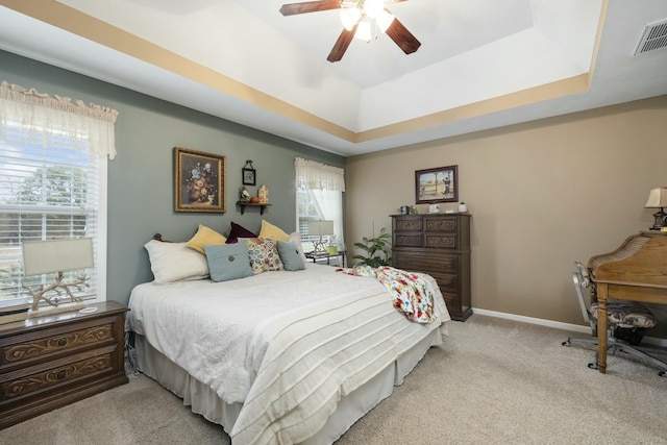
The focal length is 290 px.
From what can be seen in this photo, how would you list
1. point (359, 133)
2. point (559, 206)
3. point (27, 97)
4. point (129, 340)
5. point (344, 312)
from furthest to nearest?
point (359, 133) > point (559, 206) > point (129, 340) > point (27, 97) > point (344, 312)

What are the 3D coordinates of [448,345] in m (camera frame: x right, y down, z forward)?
(1.18, 1.26, 3.01)

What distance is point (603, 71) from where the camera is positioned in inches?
101

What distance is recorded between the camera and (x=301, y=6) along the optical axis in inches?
79.7

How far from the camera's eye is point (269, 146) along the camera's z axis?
417 cm

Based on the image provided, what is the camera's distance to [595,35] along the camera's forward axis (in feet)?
7.89

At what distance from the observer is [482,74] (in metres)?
3.34

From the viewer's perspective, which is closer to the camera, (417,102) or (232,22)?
(232,22)

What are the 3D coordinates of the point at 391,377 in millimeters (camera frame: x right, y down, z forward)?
(421, 1132, 2139)

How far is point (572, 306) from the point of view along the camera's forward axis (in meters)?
3.45

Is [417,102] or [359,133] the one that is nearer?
[417,102]

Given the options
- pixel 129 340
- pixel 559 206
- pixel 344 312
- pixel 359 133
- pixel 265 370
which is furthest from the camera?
pixel 359 133

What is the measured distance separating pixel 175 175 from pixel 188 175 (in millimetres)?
135

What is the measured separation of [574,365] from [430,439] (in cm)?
178

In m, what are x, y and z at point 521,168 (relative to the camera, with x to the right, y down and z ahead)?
(2.43, -0.70, 3.79)

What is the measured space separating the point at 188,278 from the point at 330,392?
184 centimetres

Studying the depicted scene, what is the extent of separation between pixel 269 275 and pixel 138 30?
2.30 m

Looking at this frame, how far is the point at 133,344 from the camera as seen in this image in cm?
271

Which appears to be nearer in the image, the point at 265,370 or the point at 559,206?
the point at 265,370

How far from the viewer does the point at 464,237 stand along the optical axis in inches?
156

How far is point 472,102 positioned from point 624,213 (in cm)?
204

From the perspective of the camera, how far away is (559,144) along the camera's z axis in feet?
11.6

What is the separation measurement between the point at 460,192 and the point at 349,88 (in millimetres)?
2147
